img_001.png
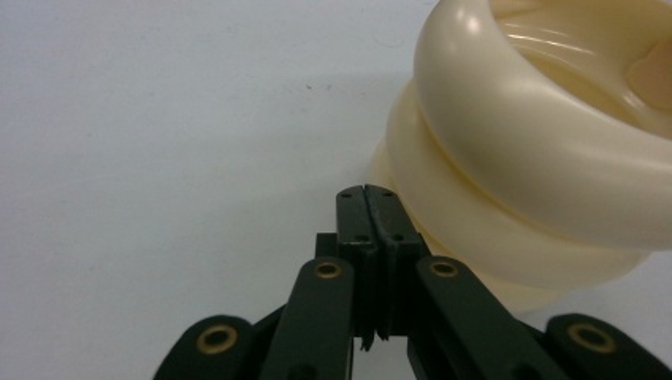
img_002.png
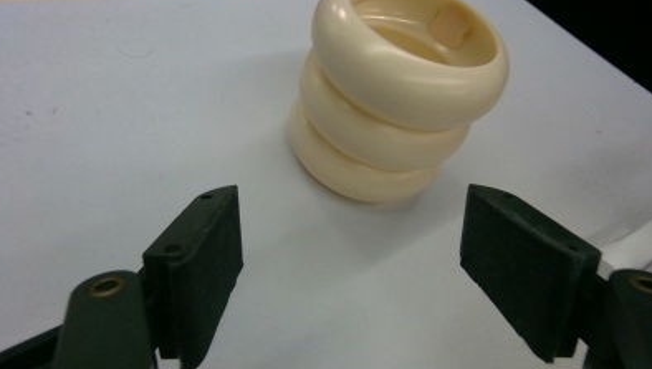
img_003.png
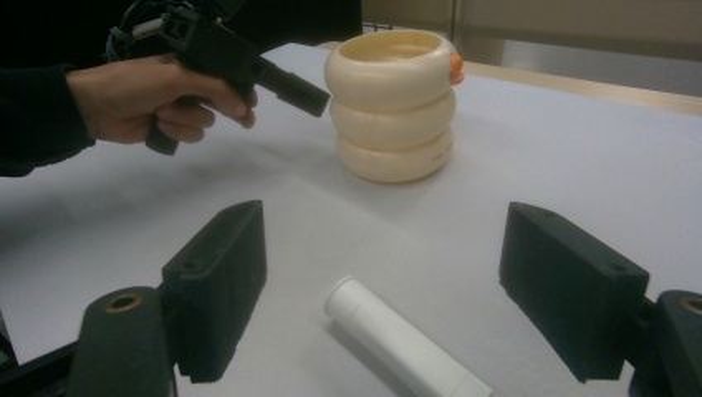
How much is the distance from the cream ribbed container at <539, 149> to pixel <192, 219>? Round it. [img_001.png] about 14 centimeters
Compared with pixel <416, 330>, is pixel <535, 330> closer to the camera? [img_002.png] yes
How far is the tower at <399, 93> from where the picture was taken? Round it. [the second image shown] about 16 centimeters
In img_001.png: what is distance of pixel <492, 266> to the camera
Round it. about 10 centimeters
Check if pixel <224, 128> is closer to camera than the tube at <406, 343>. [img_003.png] no
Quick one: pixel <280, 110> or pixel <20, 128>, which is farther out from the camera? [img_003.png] pixel <280, 110>
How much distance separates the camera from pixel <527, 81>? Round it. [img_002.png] about 38 centimeters
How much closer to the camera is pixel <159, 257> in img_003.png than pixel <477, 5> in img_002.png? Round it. 21 centimeters
